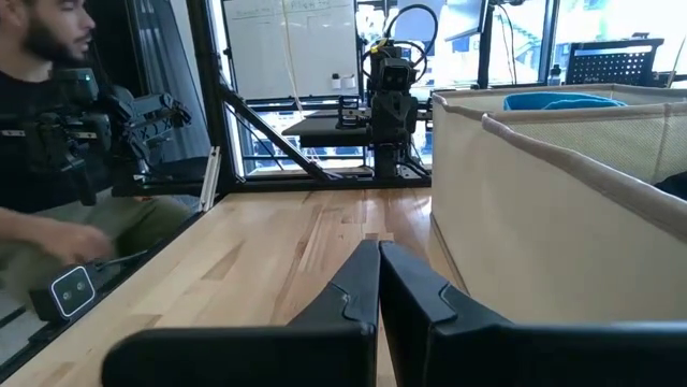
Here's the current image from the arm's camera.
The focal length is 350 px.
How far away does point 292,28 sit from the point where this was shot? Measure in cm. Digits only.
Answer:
301.0
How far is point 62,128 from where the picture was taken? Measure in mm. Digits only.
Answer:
605
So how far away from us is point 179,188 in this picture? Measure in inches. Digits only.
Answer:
32.5
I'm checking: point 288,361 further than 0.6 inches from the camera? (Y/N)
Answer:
Y
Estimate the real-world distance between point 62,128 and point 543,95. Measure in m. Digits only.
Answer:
0.769
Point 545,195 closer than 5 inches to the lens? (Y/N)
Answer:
N
